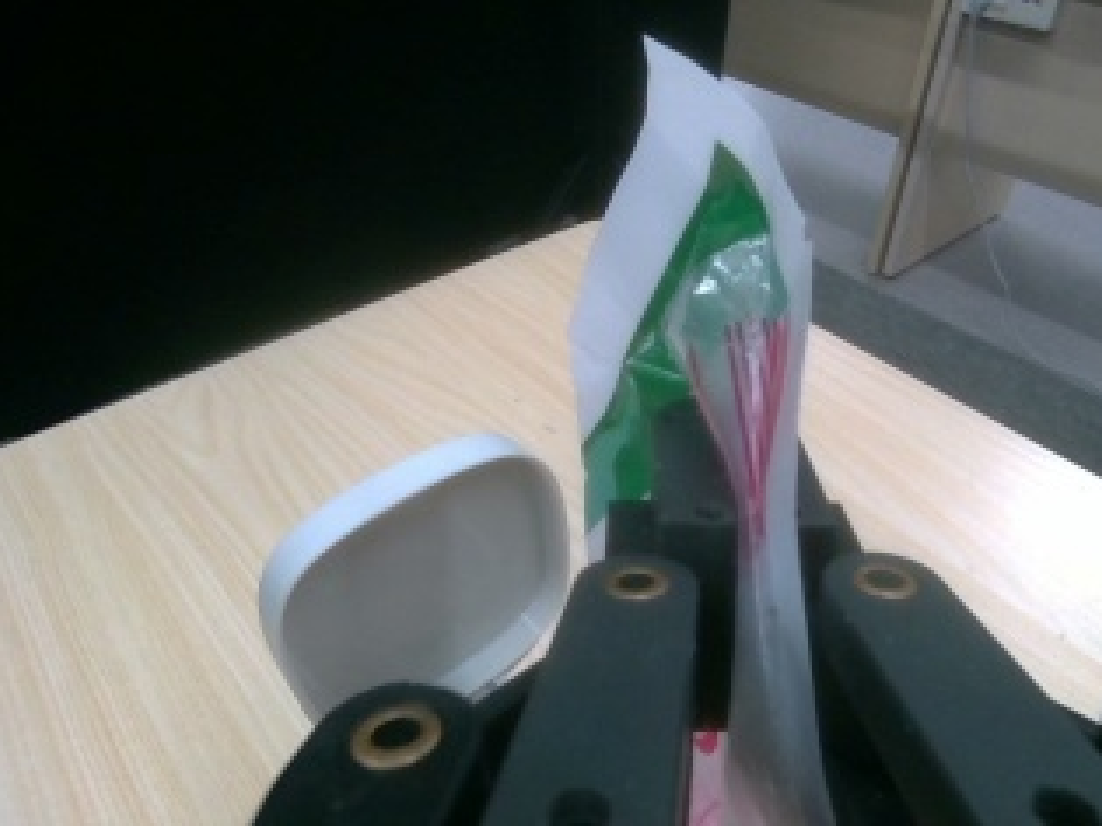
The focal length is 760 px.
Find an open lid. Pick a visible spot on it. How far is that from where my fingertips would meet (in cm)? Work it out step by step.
Where the fingertips would meet: pixel (702, 450), depth ≈ 11.2 cm
Open lid: pixel (414, 593), depth ≈ 18.0 cm
Ahead = object depth − fingertip depth = 18.0 − 11.2 = 6.8 cm
Right of the fingertips ≈ -6.3 cm
Down from the fingertips ≈ 3.8 cm
Straight-line distance = √(ahead² + right² + down²) = √(6.8² + (-6.3)² + 3.8²) = 10.0 cm
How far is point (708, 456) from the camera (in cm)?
9.3
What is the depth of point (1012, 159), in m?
1.56
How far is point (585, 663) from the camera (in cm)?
6.0
